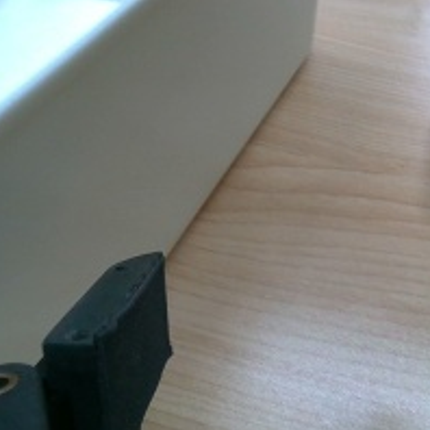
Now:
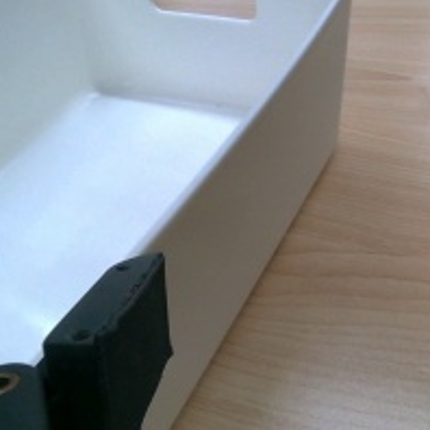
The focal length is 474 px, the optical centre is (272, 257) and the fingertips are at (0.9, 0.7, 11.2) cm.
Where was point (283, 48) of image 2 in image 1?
out of view
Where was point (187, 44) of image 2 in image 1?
out of view
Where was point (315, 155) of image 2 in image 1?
[284, 65]
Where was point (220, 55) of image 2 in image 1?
out of view
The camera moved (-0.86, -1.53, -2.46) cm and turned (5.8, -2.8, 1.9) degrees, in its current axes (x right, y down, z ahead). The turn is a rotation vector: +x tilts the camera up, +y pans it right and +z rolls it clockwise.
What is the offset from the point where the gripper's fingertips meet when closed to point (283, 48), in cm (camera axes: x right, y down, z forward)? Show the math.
Match in image 1: out of view, so can't triangulate
Estimated depth ≈ 26.1 cm
Right of the camera = (x - centre x) · depth / focal length = (283 - 272) · 26.1 / 474 = 0.6 cm
Down from the camera = (y - centre y) · depth / focal length = (48 - 257) · 26.1 / 474 = -11.5 cm
From the fingertips = (right, down, depth) - fingertips = (0.6, -11.5, 26.1) - (0.9, 0.7, 11.2) = (-0.3, -12.2, 14.9) cm
Between the fingers? no
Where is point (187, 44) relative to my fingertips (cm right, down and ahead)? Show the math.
Match in image 1: out of view, so can't triangulate
Estimated depth ≈ 28.0 cm
Right of the camera = (x - centre x) · depth / focal length = (187 - 272) · 28.0 / 474 = -5.0 cm
Down from the camera = (y - centre y) · depth / focal length = (44 - 257) · 28.0 / 474 = -12.6 cm
From the fingertips = (right, down, depth) - fingertips = (-5.0, -12.6, 28.0) - (0.9, 0.7, 11.2) = (-5.9, -13.3, 16.8) cm
Between the fingers? no
